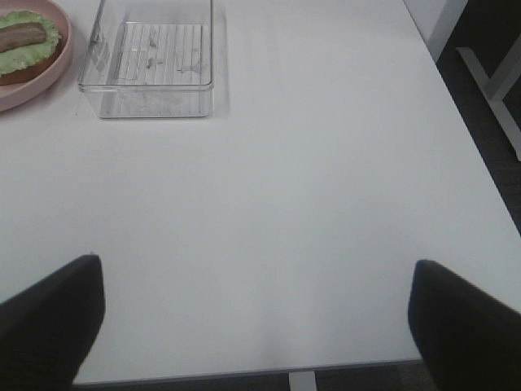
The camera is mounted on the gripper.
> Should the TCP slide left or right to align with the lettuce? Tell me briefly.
Left for the lettuce.
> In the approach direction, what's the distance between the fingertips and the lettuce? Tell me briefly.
Around 36.8 centimeters to go.
